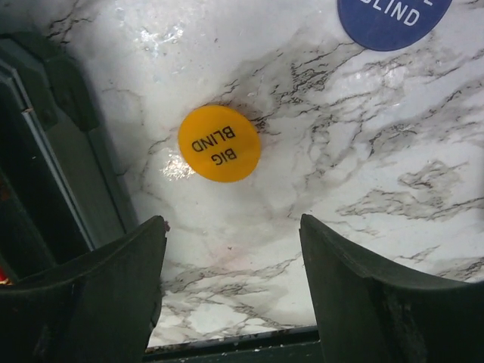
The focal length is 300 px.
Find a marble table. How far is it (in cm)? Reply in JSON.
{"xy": [363, 174], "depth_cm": 17.7}
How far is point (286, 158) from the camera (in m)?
0.18
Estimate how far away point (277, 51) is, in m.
0.15
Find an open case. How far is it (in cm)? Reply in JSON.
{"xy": [68, 151], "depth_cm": 14.3}
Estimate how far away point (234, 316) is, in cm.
26.5
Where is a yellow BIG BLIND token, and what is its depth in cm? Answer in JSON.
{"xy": [219, 144], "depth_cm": 16.5}
